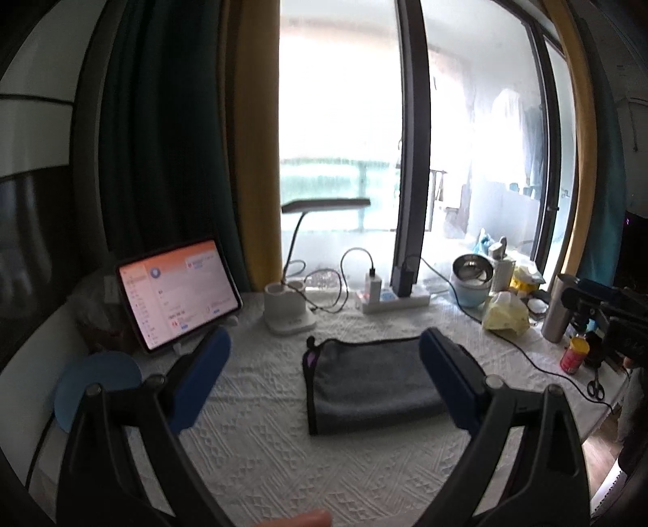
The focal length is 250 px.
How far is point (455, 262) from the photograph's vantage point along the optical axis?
23.17 inches

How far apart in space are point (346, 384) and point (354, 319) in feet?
0.669

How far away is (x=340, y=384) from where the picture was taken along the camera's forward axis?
35.0 centimetres

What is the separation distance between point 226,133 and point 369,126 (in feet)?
1.326

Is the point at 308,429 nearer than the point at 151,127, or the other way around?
the point at 308,429

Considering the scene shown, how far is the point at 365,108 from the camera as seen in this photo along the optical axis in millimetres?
603

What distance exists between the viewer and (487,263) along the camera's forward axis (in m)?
0.552

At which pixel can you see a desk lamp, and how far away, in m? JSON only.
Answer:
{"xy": [290, 312], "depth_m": 0.521}

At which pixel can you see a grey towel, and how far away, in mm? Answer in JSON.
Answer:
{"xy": [369, 383], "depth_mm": 353}

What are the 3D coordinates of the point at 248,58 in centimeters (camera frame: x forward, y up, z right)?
(36.6, 41.9, -15.0)

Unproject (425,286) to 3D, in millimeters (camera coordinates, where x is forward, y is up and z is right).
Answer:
(682, -71, 307)

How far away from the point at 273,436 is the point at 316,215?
0.564 meters

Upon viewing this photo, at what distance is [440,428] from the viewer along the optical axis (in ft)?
0.859

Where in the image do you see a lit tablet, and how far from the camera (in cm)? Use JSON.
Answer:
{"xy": [178, 292], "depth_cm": 42.7}

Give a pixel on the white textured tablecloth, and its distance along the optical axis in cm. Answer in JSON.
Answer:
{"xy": [263, 454], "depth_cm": 23.4}

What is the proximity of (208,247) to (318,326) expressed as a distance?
0.961 feet

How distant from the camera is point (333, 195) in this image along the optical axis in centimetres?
68.4

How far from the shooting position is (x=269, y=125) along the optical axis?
1.455ft

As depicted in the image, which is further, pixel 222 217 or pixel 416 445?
pixel 222 217

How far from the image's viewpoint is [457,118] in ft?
2.089

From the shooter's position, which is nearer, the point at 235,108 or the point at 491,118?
the point at 235,108
